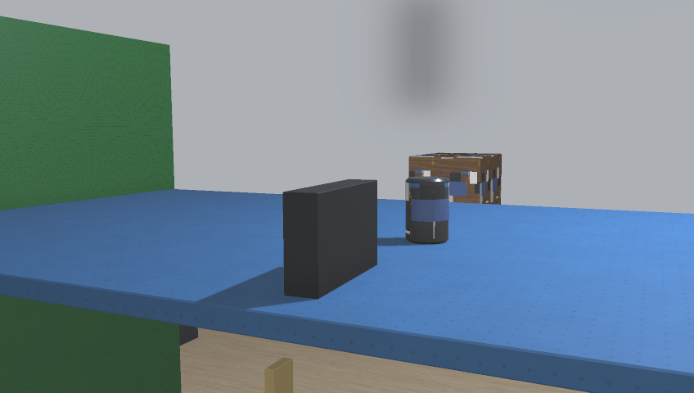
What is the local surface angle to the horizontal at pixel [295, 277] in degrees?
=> 90°
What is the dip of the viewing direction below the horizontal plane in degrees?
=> 6°
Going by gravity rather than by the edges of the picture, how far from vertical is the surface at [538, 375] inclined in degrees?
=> 0°
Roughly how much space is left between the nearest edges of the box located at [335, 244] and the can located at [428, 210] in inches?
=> 7 inches
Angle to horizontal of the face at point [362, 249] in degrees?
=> 90°
